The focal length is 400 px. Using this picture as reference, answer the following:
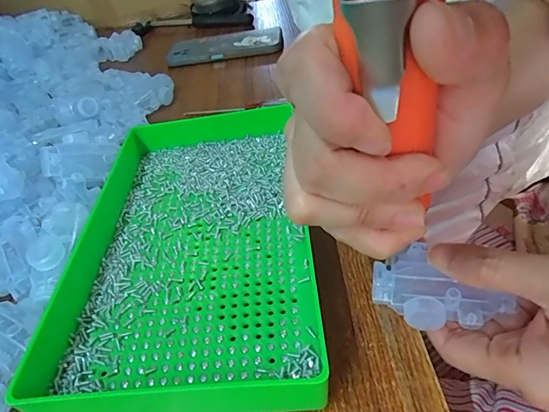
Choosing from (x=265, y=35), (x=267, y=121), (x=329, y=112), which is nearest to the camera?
(x=329, y=112)

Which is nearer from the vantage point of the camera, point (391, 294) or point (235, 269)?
point (391, 294)

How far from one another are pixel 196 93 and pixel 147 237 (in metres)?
0.254

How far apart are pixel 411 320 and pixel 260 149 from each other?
0.192 m

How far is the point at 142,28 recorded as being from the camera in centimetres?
66.4

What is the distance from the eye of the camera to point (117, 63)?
23.17 inches

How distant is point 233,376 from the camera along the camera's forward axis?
201 mm

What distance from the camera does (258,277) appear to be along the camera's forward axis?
0.801 ft

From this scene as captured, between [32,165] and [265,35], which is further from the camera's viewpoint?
[265,35]

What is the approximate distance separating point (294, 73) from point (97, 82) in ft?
1.412

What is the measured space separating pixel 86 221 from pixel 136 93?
0.730ft

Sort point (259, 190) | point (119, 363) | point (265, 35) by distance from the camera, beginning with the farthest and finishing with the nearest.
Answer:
point (265, 35), point (259, 190), point (119, 363)

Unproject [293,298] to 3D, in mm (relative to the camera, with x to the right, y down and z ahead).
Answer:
(11, 54, 231)

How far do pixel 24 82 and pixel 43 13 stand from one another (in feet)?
0.609

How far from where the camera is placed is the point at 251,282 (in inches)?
9.54

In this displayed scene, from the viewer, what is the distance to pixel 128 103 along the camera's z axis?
1.405 feet

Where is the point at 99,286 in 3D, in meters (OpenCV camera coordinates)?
(-0.113, 0.052, 0.251)

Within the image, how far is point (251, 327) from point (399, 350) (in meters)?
0.081

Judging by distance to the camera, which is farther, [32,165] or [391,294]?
[32,165]

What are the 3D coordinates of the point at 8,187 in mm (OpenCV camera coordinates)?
(-207, -14, 301)

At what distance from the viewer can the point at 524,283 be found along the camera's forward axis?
18.1 centimetres

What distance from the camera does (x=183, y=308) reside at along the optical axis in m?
0.233

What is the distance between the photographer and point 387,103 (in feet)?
0.425
